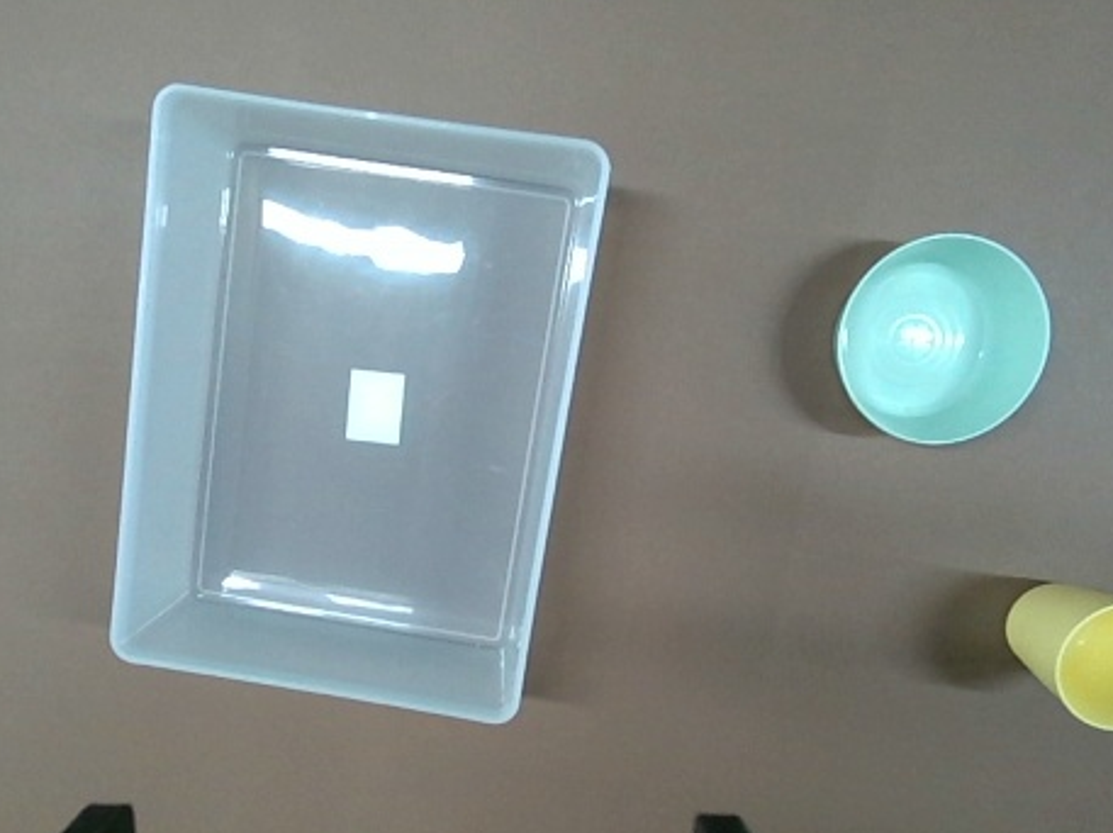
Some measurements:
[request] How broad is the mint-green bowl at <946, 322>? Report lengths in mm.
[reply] 119
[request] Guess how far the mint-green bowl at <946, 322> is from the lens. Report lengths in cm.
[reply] 58.2
